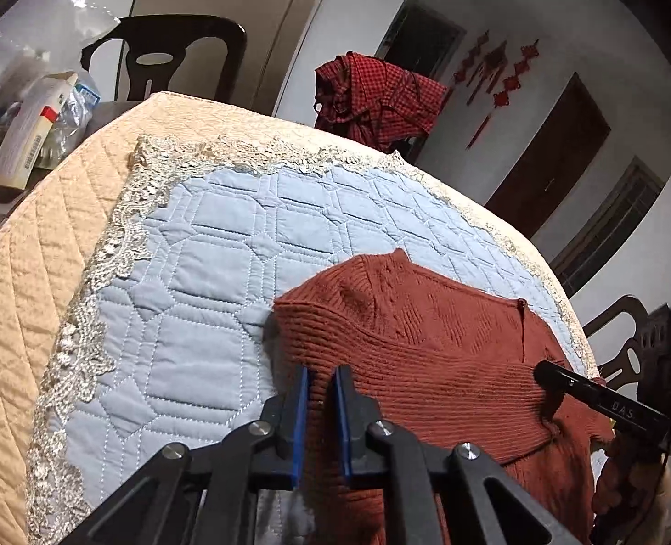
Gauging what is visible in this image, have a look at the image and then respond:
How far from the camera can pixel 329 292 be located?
0.555 feet

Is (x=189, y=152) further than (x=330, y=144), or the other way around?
(x=330, y=144)

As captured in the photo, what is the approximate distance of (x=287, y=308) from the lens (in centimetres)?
14.3

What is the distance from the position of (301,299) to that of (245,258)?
2.01 inches

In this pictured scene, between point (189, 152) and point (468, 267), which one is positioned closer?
point (189, 152)

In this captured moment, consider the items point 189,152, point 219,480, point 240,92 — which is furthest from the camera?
point 240,92

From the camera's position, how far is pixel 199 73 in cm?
46.6

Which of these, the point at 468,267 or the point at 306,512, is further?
the point at 468,267

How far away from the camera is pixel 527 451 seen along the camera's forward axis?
146 millimetres

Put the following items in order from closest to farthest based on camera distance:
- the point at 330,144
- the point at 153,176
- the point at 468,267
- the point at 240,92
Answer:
the point at 153,176 < the point at 468,267 < the point at 330,144 < the point at 240,92

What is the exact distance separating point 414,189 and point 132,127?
15.56 inches

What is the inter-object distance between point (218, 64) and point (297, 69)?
89.0 cm

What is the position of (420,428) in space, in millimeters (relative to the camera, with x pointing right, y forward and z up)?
(47, 130, -82)

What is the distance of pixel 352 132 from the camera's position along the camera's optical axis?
925mm

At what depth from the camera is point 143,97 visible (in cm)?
42.9

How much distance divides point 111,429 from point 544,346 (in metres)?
0.384

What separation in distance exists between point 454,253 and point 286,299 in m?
0.232

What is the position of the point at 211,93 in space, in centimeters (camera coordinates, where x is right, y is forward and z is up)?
(-27.1, 50.5, 41.7)

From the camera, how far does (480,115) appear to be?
215.5 centimetres

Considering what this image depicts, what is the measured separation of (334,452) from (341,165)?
322 millimetres

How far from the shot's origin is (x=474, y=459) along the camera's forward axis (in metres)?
0.059

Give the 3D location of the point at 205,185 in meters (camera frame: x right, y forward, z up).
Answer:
(-0.108, 0.212, 0.076)

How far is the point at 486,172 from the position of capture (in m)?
2.165
